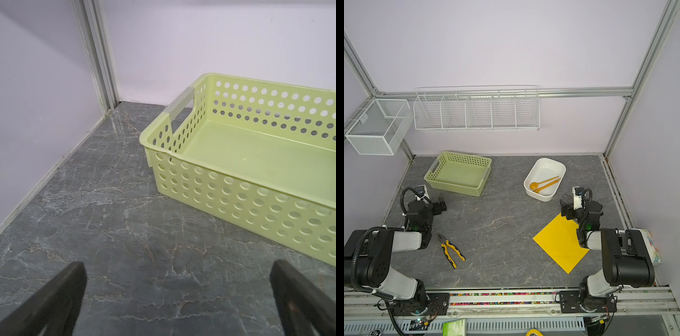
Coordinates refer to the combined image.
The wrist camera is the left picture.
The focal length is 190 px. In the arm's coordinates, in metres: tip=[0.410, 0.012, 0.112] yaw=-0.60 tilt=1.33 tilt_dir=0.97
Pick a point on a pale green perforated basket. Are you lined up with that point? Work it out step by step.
Pale green perforated basket: at (280, 209)
Going straight down, the gripper lands at: (175, 326)
Offset right in the picture: about 0.096 m
Offset up in the picture: about 0.065 m
Picture right, in the arm's axes = (cos(yaw), sin(yaw)) = (cos(-0.60), sin(-0.60)) = (0.825, -0.565)
Picture up, in the arm's axes = (-sin(yaw), cos(yaw)) = (0.565, 0.825)
Move = offset right * picture right + offset up * picture up = 0.096 * (0.825, -0.565) + 0.065 * (0.565, 0.825) = (0.116, -0.001) m
Target = tip + move = (0.410, 0.012) + (0.116, -0.001) = (0.526, 0.011) m
Distance to move = sqrt(0.116^2 + (-0.001)^2) = 0.116 m
Lined up (within 0.02 m)? 0.116 >= 0.02, so no
